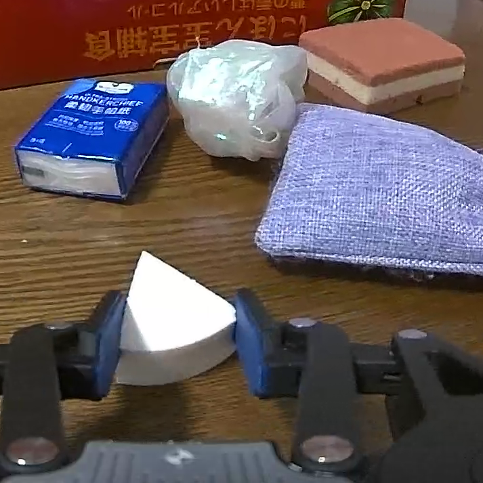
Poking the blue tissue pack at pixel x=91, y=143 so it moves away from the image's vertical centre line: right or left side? right
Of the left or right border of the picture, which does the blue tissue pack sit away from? right
